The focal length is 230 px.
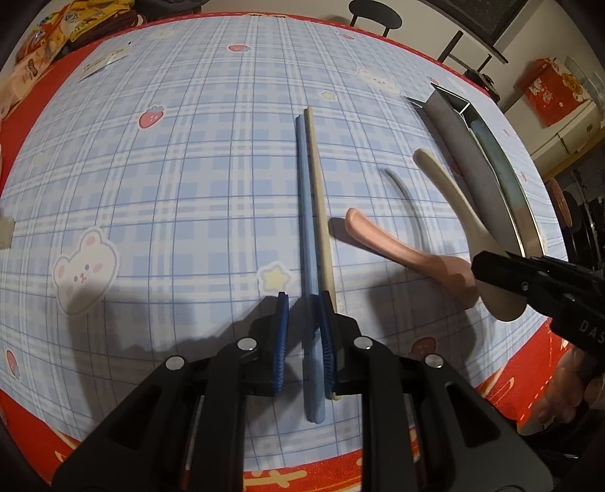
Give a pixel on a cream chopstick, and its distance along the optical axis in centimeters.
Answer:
(320,197), 15.7 centimeters

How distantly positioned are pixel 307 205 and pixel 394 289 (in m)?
0.083

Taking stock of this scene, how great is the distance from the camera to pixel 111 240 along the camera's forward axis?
115mm

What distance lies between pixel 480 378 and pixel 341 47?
0.465 m

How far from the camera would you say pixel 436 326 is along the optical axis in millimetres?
147

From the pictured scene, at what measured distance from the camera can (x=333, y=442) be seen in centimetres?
10.5

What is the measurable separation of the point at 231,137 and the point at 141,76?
171 mm

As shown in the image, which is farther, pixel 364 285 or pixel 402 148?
pixel 402 148

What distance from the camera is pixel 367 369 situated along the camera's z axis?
0.215ft

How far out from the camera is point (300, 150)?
169 mm

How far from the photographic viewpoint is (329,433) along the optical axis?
107mm

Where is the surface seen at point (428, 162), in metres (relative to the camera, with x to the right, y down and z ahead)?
(0.097, -0.062, 0.153)

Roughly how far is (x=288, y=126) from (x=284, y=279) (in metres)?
0.125

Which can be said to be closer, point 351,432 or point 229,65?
point 351,432

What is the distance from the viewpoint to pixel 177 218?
13.1 centimetres

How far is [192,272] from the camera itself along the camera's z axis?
12.3 centimetres

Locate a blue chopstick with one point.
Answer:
(307, 211)

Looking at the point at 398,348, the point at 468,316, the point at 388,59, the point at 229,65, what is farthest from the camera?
the point at 388,59

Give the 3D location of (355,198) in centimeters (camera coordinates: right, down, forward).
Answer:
(3.9, -3.2, 16.6)
